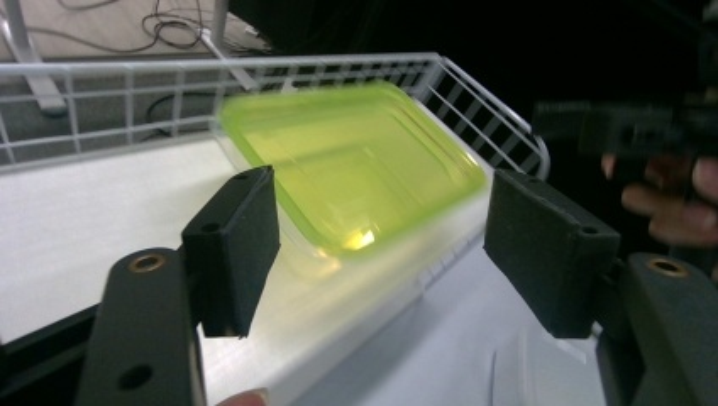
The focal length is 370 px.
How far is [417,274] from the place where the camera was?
23.1 centimetres

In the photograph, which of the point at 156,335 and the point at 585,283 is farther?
the point at 585,283

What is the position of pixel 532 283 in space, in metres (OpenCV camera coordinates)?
(0.044, 0.020, 0.091)

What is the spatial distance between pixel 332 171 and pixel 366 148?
0.038 metres

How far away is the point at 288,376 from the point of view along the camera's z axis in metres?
0.164

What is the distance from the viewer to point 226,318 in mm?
79

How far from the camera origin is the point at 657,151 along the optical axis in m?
0.193

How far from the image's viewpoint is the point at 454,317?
48.2 centimetres

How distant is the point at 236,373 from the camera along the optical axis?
0.508ft

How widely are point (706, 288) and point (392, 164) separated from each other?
0.562 ft

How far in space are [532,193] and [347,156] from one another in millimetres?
136

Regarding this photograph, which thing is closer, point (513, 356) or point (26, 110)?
point (513, 356)

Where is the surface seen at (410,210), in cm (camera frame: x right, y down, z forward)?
(2.9, 0.4, 19.6)

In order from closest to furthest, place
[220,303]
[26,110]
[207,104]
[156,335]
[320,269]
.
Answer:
1. [156,335]
2. [220,303]
3. [320,269]
4. [26,110]
5. [207,104]

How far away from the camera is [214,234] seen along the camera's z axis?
0.235ft

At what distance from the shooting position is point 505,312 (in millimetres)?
527

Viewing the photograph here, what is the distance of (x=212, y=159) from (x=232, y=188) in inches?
5.95
